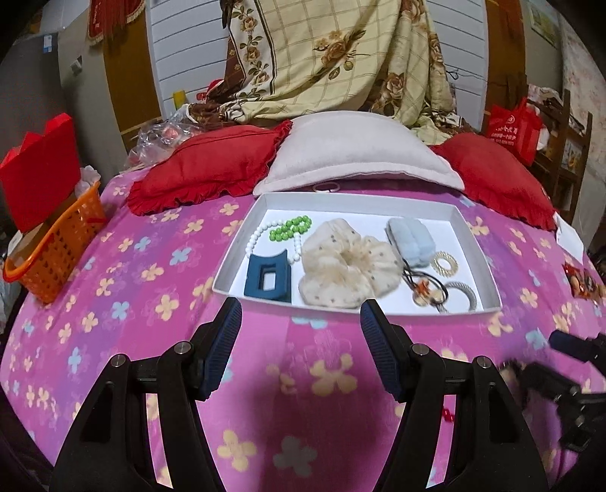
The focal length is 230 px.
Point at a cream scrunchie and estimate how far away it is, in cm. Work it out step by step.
Pixel: (350, 268)
Edge pixels: (302, 260), (402, 269)
Size in the image = sqrt((402 - 302)**2 + (269 - 260)**2) = 100 px
True size ~ 12.0 cm
Depth = focal length * true size / size in the image = 230 * 12.0 / 100 = 27.6 cm
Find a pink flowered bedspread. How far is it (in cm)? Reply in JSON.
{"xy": [302, 414], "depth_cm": 17.3}
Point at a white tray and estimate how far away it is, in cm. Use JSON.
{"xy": [367, 214], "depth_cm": 38.0}
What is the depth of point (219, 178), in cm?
45.4
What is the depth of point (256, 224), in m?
0.366
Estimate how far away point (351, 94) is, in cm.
70.2
